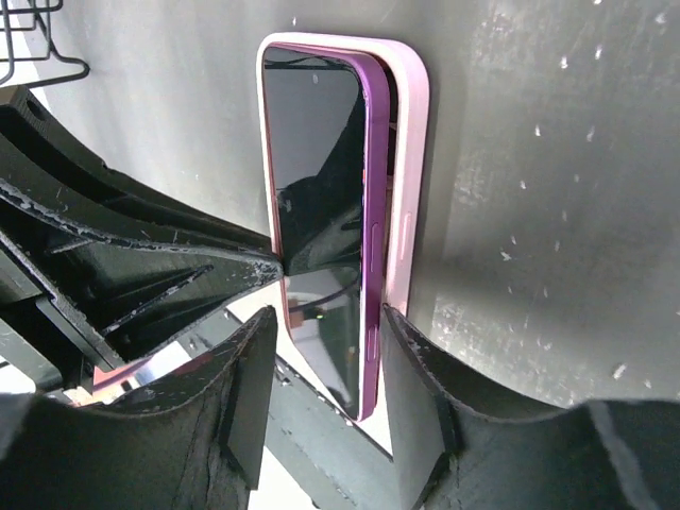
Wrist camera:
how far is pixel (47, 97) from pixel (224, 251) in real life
53.0 cm.

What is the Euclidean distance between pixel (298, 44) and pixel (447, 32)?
5.2 cm.

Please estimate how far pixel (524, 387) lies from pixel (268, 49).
14.4 cm.

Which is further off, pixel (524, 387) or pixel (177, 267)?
Pixel (177, 267).

